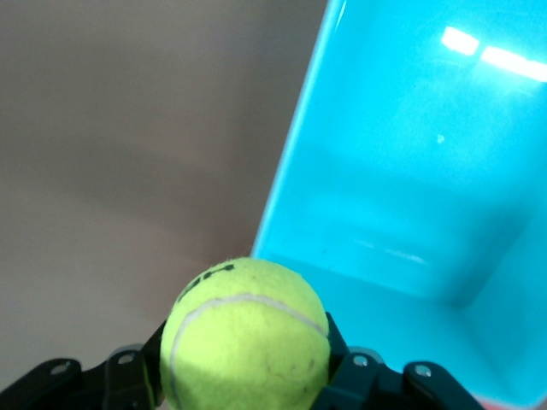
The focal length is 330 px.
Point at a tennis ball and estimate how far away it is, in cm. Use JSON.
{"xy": [245, 345], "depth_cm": 10.4}
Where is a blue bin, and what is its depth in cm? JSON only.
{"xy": [407, 207], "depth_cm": 30.1}
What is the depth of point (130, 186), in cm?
31.1
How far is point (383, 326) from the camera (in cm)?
27.4
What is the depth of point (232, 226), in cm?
32.1
